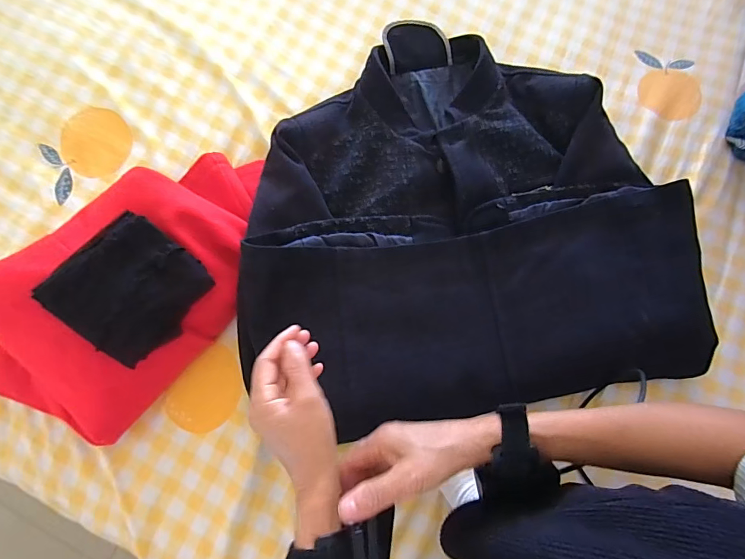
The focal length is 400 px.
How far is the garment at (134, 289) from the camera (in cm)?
41.6
